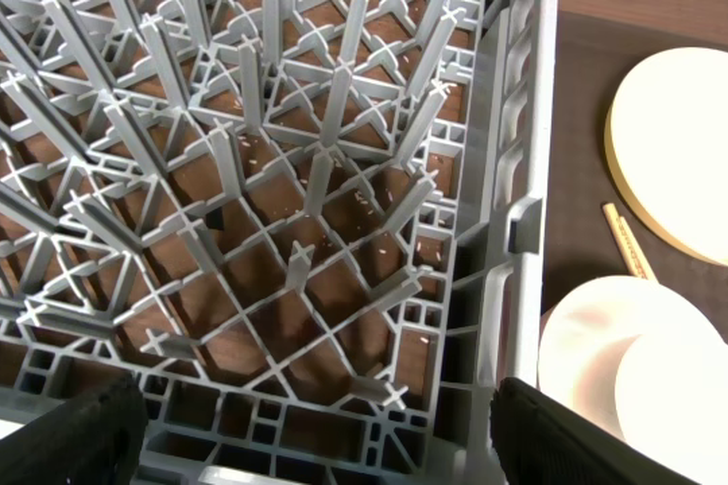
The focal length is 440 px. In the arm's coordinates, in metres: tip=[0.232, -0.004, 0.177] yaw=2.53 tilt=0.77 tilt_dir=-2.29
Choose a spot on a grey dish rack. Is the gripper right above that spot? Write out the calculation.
Grey dish rack: at (135, 81)
Going straight down, the gripper lands at: (285, 386)
Gap right in the image ~ -0.116 m
Gap up in the image ~ 0.209 m
Image right, in the arm's axes = (cos(yaw), sin(yaw)) = (cos(2.53), sin(2.53)) = (-0.819, 0.574)
Image up, in the arm's axes = (-sin(yaw), cos(yaw)) = (-0.574, -0.819)
Move = gap right * image right + gap up * image up = -0.116 * (-0.819, 0.574) + 0.209 * (-0.574, -0.819) = (-0.025, -0.238) m
Target = tip + move = (0.232, -0.004) + (-0.025, -0.238) = (0.207, -0.242) m
Distance to move = sqrt((-0.025)**2 + (-0.238)**2) = 0.239 m
Lined up (within 0.02 m)? 0.239 >= 0.02, so no
